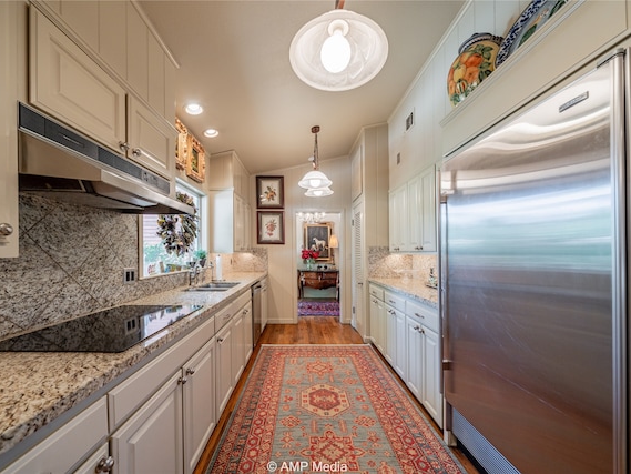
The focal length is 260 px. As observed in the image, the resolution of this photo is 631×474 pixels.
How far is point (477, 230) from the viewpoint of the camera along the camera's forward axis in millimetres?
1307

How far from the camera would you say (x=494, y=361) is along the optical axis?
122 cm

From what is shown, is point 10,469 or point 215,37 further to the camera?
point 215,37

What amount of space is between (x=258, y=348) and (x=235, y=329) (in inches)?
52.2

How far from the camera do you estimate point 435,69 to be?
7.77 feet

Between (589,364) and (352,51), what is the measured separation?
136 centimetres

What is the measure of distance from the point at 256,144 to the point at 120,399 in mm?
3182

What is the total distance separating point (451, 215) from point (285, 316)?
3.72 meters

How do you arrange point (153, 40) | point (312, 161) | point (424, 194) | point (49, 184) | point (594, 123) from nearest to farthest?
point (594, 123) → point (49, 184) → point (153, 40) → point (424, 194) → point (312, 161)

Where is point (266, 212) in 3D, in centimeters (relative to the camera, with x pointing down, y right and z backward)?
(-43, -89, -468)

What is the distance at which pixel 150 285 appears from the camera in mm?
2069

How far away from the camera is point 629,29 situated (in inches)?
29.1

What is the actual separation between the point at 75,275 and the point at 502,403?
2.21 m

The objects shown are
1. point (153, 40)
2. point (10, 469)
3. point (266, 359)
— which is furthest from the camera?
point (266, 359)

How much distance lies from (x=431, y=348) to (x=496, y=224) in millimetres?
1144

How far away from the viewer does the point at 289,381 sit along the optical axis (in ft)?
8.46

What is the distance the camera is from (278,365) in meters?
2.93

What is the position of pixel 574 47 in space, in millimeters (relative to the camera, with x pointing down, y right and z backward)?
(-615, 840, -886)

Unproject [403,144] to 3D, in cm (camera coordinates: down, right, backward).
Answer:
(-107, 101, -309)

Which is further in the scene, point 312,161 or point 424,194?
point 312,161

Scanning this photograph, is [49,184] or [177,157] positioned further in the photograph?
[177,157]

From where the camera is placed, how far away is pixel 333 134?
3661mm

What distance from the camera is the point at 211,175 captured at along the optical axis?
3585 mm
